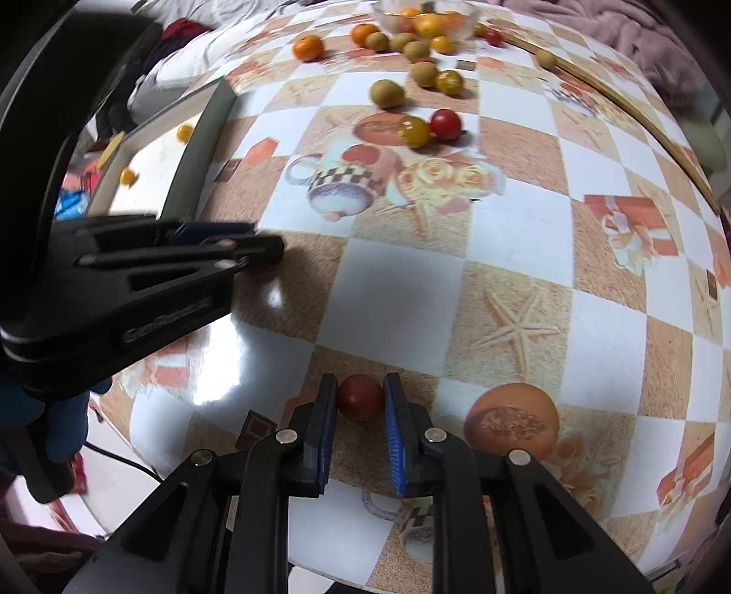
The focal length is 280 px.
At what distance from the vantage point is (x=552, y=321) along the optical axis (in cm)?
12.0

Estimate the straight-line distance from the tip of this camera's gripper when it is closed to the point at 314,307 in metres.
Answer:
0.050

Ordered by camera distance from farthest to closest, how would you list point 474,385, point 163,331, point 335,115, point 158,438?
point 335,115 > point 158,438 > point 474,385 > point 163,331

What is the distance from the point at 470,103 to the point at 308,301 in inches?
7.77

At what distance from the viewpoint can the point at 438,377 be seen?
0.127m

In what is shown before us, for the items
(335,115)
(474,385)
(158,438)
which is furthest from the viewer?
(335,115)

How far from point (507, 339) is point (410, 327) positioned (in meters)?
0.049

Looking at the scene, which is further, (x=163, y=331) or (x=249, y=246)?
(x=249, y=246)

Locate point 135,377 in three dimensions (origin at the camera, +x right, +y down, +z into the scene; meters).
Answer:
(-0.175, 0.051, 0.164)

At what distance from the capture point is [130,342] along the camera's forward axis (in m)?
0.056

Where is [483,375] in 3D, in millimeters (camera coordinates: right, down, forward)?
(60, 31, 123)

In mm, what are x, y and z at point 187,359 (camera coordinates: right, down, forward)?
(-113, 31, 159)

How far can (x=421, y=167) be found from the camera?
0.513 ft

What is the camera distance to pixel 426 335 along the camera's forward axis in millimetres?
134

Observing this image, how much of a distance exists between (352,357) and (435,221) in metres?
0.086

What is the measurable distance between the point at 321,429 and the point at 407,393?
0.061 meters

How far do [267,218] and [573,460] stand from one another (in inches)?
9.19

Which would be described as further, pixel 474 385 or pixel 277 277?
pixel 277 277

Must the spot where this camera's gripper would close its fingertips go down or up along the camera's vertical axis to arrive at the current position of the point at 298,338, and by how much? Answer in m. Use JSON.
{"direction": "up", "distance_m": 0.022}

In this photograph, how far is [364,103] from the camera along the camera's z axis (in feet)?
0.601

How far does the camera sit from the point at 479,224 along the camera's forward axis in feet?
0.461

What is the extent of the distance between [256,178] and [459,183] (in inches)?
5.66

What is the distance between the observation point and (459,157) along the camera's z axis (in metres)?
0.153

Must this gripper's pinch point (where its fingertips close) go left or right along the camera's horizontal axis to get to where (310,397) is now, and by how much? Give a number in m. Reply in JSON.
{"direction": "left", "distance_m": 0.026}

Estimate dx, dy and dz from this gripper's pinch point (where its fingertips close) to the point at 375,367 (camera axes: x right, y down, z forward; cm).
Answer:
(0.7, -1.0, 0.6)

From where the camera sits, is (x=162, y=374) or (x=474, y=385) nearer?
(x=474, y=385)

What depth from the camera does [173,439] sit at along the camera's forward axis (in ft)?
0.468
